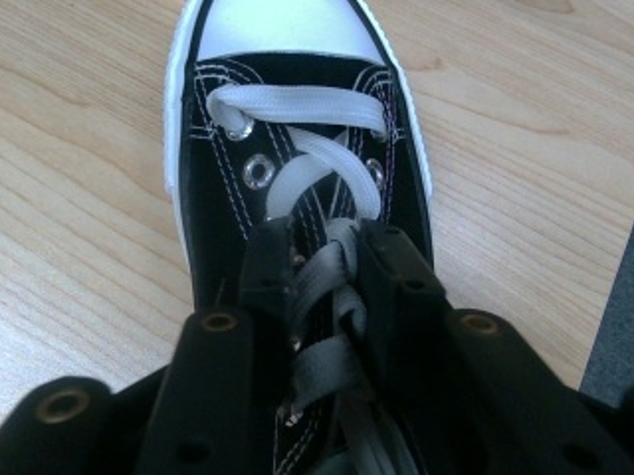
Compute the depth of the sneaker near [209, 198] in camera coordinates. Answer in centimeters. Number only. -> 12.0
Check: the spot at [581, 115] nearer than 50 cm to camera? True or false? -> true
So is the spot at [468, 280] further from the camera than 40 cm, would you say? True or false? -> false
Assess if the spot at [278, 272] is at a larger distance from the camera than the spot at [12, 90]. True or false? -> false
Estimate the camera's range to the spot at [308, 210]. Answer in centimeters. Number only. -> 10.8
